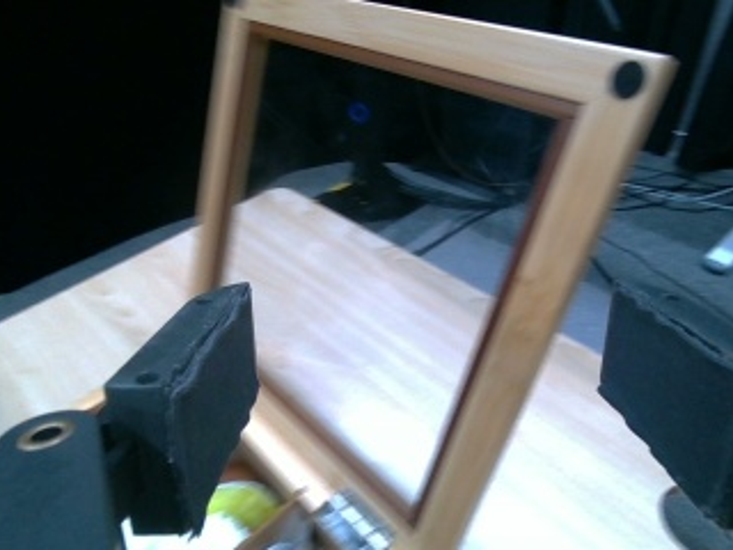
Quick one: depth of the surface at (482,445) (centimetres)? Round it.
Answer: 20 centimetres
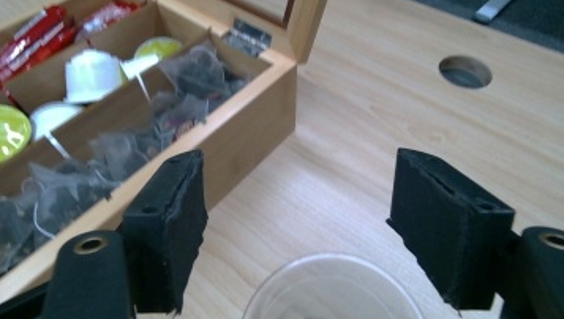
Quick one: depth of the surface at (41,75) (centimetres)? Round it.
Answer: 25 centimetres
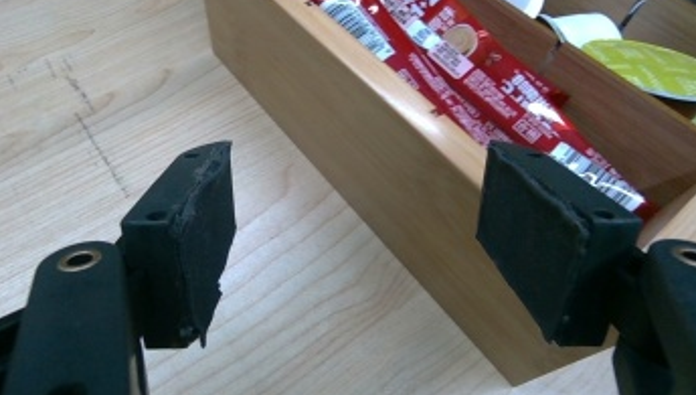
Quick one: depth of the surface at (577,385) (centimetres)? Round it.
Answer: 17 centimetres
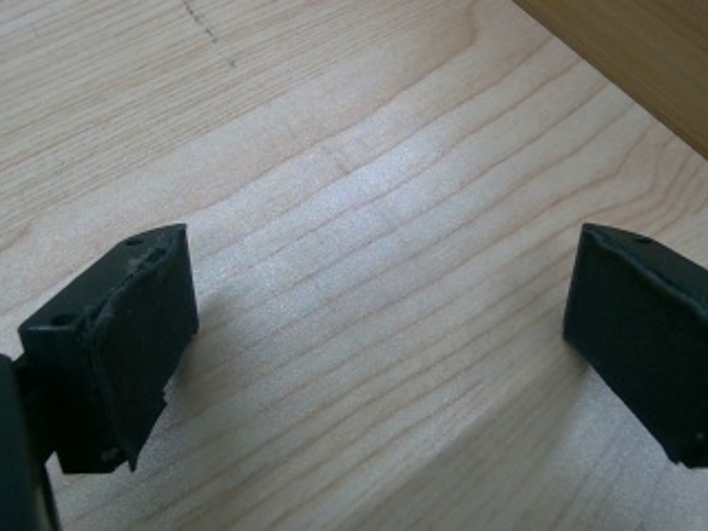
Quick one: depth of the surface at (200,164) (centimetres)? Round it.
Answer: 12 centimetres
